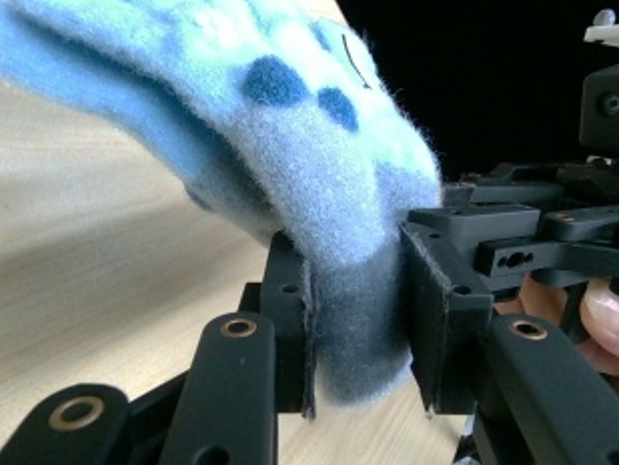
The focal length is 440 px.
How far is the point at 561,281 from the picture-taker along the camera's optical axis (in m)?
0.129

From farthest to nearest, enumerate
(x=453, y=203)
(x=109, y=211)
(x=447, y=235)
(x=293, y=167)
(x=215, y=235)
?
(x=215, y=235) > (x=109, y=211) > (x=453, y=203) > (x=447, y=235) > (x=293, y=167)

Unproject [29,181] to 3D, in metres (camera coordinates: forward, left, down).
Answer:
(0.155, 0.099, -0.018)

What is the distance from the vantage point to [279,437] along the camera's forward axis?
0.636 feet

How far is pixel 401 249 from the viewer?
97 millimetres

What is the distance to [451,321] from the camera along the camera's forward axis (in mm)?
69

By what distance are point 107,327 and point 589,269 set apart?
15.7 cm

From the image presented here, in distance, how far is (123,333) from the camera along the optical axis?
16.0cm

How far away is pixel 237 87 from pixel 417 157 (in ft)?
0.169

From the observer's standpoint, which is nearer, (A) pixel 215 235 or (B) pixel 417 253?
(B) pixel 417 253

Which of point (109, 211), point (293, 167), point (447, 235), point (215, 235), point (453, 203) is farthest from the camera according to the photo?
point (215, 235)

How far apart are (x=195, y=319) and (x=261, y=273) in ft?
0.161

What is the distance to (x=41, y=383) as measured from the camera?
0.135 meters

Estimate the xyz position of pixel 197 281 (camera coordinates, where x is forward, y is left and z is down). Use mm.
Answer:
(194, 50, 22)

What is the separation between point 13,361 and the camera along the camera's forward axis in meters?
0.131

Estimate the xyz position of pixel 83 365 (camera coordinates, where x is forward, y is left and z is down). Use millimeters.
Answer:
(146, 75, 44)

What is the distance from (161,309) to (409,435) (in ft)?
0.591

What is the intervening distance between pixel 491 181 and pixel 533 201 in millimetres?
17

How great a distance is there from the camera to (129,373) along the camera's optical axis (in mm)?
156

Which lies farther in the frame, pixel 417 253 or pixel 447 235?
pixel 447 235

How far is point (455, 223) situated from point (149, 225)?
0.129 metres

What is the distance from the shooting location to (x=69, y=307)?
0.149m

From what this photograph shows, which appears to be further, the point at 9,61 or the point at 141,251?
the point at 141,251
